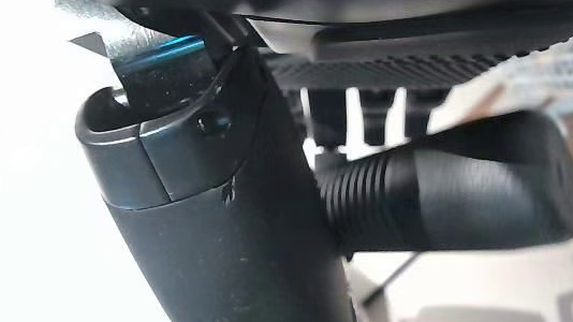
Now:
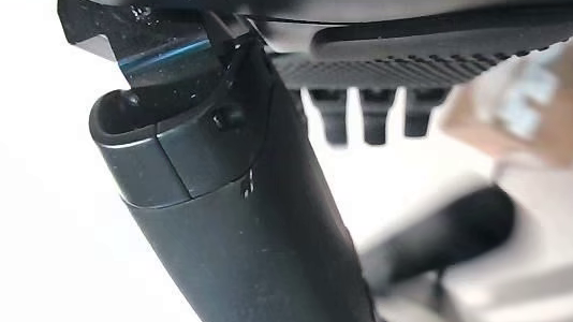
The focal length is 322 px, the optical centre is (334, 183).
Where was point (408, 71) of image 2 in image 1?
on the gripper
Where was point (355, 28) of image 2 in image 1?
on the gripper
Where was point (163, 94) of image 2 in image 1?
on the gripper
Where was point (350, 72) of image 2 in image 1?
on the gripper
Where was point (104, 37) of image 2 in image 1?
on the gripper
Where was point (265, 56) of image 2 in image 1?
on the gripper
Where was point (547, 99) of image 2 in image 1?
hidden
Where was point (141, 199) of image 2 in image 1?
on the gripper
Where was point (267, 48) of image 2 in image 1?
on the gripper
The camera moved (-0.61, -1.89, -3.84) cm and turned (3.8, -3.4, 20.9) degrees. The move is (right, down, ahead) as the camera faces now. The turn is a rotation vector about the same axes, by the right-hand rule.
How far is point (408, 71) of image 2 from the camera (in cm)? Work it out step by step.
Same point in image 1: it moves with the camera, so can't triangulate
Depth ≈ 8.3 cm
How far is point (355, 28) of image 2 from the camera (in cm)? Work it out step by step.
Same point in image 1: it moves with the camera, so can't triangulate
Depth ≈ 6.2 cm
